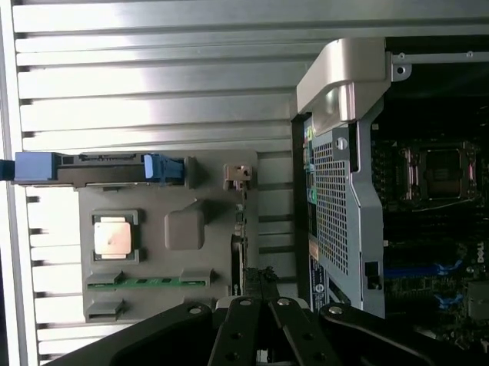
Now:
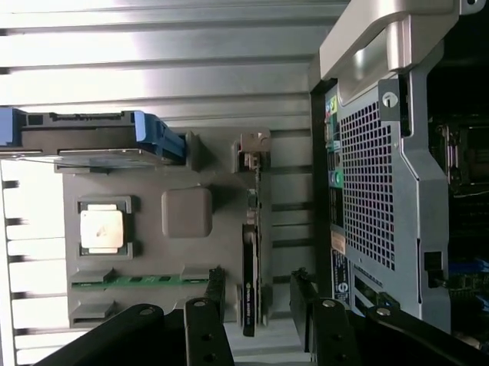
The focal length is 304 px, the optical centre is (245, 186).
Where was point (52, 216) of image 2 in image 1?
[69, 227]
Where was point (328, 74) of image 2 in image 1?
[303, 109]
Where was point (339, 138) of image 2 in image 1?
[313, 162]
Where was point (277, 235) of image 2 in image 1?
[263, 242]
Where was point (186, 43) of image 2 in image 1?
[186, 77]
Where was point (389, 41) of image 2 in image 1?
[340, 98]
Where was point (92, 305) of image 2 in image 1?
[104, 303]
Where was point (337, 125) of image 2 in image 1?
[312, 151]
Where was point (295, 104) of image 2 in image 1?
[279, 129]
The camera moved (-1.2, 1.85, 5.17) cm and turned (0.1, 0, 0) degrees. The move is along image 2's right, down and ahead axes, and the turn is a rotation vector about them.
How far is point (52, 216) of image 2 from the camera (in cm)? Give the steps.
Same point in image 1: (69, 227)
Lens distortion: small
With the camera's turn undone = (69, 227) rotated by (-0.1, 0, 0) degrees = (69, 228)
Parallax in x = 69 - 52 = 17 px
Pixels from centre = 69 - 245 = -176 px
Depth = (focal length · move right - pixels from centre · move ahead) / parallax = (304 · (-1.2) - (-176) · 5.17) / 17 = (-364.8 - (-909.92)) / 17 = 545.12 / 17 = 32.1 cm
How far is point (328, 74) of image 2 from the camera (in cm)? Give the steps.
Same point in image 1: (303, 109)
Lens distortion: small
With the camera's turn undone = (303, 109) rotated by (-0.1, 0, 0) degrees = (303, 110)
Parallax in y = 110 - 74 = 36 px
Pixels from centre = 110 - 186 = -76 px
Depth = (focal length · move down - pixels from centre · move ahead) / parallax = (304 · 1.85 - (-76) · 5.17) / 36 = (562.4 - (-392.92)) / 36 = 955.32 / 36 = 26.5 cm
